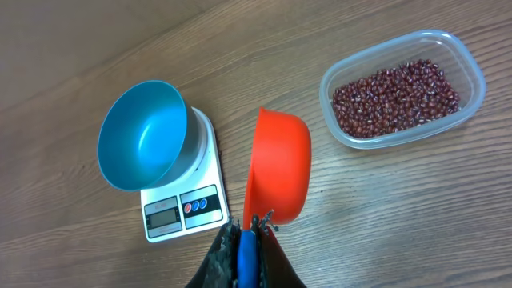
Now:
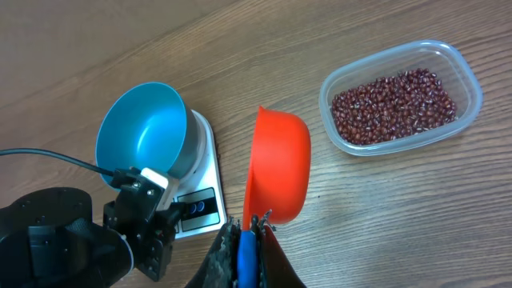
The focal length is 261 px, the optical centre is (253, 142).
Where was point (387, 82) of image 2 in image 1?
[388, 74]
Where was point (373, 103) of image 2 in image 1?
[374, 96]
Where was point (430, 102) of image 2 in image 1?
[432, 93]
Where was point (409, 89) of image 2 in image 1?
[410, 80]
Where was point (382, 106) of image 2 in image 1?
[384, 98]
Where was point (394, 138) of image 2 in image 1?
[396, 130]
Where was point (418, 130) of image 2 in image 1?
[421, 121]
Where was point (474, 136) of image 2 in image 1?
[478, 126]
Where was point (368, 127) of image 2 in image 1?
[369, 120]
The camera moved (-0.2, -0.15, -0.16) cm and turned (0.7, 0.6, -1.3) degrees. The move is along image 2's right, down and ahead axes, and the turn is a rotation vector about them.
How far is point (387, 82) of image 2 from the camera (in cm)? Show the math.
Match in image 1: (388, 74)
Lens distortion: small
Corrected for the turn = (388, 74) rotated by (-0.7, -0.6, 1.3) degrees = (386, 81)
Shift in x = 386 − 387 = -1 px, too small to triangulate
Depth by eye ≈ 33.7 cm
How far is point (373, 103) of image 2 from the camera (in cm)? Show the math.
Match in image 1: (374, 96)
Lens distortion: small
Corrected for the turn = (374, 96) rotated by (-0.7, -0.6, 1.3) degrees = (371, 102)
Shift in x = 371 − 373 = -2 px, too small to triangulate
Depth by eye ≈ 33.0 cm
